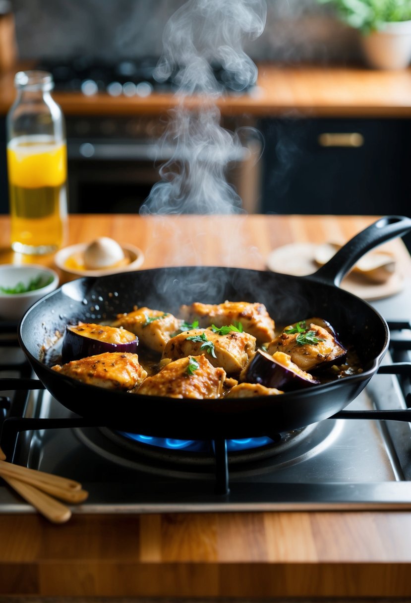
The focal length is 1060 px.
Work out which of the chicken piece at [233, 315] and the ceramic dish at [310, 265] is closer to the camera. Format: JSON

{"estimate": "chicken piece"}

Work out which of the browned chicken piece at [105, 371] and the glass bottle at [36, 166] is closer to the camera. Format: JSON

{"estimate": "browned chicken piece"}

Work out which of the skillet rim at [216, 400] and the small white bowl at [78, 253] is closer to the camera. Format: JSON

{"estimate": "skillet rim"}

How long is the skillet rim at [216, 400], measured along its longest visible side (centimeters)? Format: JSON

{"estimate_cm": 28.1}

